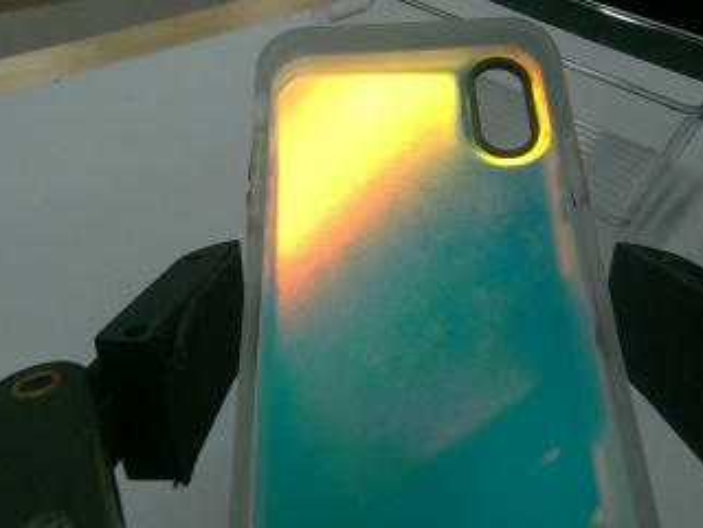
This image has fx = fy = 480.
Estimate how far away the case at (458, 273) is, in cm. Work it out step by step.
Real size ≈ 6.5 cm
Edge pixels: (247, 275), (601, 272)
Size in the image = √((601 - 247)² + (275 - 272)²) = 354 px
Distance = focal length · real size / size in the image = 480 · 6.5 / 354 = 8.8 cm
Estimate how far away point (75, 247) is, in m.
0.225
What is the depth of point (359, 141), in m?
0.097
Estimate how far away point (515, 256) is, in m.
0.087
